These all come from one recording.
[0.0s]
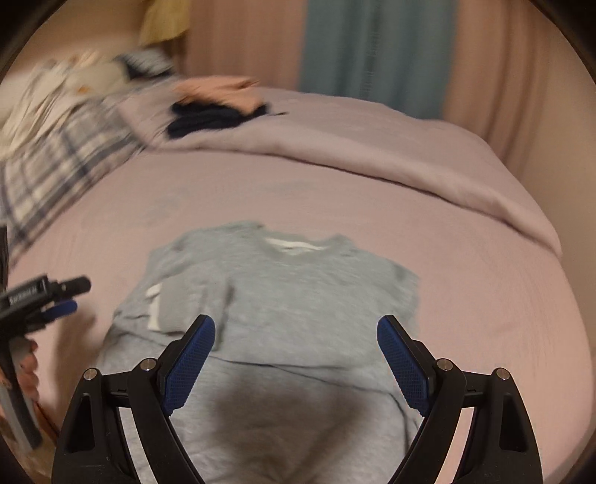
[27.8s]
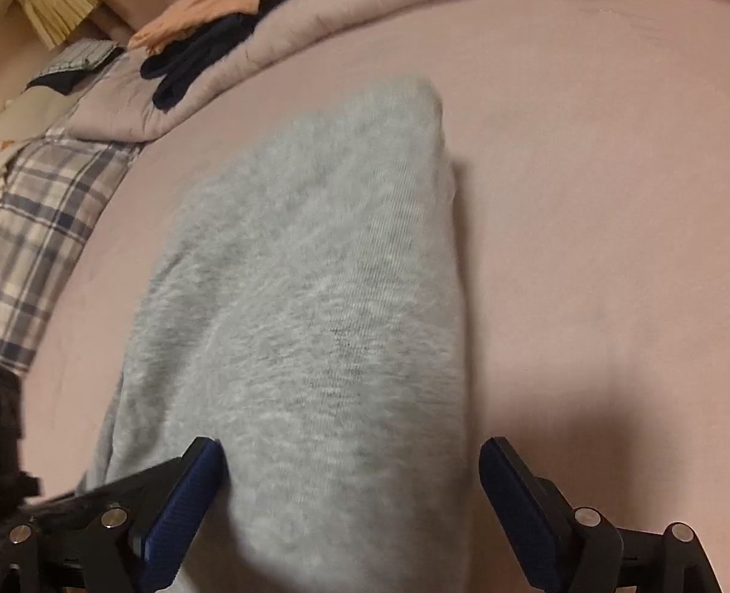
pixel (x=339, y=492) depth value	8.9 centimetres.
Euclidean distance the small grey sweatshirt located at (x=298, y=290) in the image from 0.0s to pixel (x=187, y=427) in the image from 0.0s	21.2 centimetres.
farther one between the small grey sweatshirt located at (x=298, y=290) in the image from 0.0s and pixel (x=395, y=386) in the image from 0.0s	The small grey sweatshirt located at (x=298, y=290) in the image from 0.0s.
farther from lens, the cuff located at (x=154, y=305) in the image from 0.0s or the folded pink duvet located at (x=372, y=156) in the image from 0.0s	The folded pink duvet.
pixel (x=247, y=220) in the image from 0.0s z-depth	39.5 centimetres.
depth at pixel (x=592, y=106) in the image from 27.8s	19.7 centimetres.
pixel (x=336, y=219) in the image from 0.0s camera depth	40.9 centimetres.
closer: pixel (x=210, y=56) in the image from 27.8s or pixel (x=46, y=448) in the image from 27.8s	Pixel (x=46, y=448) in the image from 27.8s.
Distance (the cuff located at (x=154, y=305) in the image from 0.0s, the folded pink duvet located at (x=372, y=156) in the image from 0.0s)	53.5 centimetres.
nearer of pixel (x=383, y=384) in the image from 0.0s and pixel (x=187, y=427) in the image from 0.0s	Pixel (x=187, y=427) in the image from 0.0s.
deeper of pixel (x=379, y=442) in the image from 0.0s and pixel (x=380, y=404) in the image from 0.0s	Pixel (x=380, y=404) in the image from 0.0s.
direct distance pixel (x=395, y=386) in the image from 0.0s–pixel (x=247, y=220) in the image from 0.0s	33.9 centimetres.
